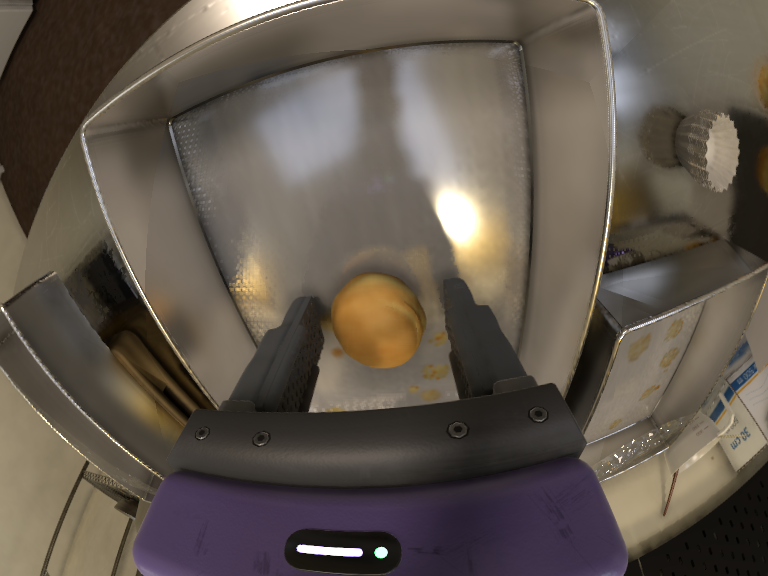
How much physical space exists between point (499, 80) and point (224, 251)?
0.153m

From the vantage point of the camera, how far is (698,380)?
17.2 cm

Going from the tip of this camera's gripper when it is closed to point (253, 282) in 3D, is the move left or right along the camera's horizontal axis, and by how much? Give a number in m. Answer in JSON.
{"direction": "left", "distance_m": 0.068}

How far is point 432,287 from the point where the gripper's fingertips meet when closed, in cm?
2.9

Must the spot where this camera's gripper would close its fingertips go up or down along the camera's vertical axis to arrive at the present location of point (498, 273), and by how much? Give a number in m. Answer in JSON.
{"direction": "up", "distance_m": 0.019}

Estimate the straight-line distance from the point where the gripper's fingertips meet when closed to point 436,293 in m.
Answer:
0.030

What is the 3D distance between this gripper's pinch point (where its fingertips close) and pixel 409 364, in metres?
0.049

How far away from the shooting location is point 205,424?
0.208 ft

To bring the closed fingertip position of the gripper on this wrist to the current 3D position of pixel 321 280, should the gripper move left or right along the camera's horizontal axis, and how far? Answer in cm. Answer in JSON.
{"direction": "left", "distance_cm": 3.0}

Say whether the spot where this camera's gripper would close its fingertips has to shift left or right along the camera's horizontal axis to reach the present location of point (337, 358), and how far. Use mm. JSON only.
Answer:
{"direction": "left", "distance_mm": 26}

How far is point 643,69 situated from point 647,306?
0.410 feet

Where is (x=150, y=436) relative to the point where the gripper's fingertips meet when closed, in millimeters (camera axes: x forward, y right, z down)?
(5, -170, 97)

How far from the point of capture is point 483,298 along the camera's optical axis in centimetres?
15.7

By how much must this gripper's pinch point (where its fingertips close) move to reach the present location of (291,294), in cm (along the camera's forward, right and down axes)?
(0.2, -4.7, -0.9)

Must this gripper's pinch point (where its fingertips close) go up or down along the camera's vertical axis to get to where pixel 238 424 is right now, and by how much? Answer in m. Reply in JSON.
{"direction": "down", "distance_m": 0.021}

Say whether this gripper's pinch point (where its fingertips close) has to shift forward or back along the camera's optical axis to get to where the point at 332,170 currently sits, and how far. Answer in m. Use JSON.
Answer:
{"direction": "back", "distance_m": 0.031}

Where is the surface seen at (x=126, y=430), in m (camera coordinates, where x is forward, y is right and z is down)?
(0.140, -0.178, 0.098)

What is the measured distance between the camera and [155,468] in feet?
0.486

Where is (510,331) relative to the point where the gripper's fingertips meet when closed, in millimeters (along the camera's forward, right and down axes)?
(16, 77, 14)

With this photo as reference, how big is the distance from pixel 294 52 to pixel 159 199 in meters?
0.084
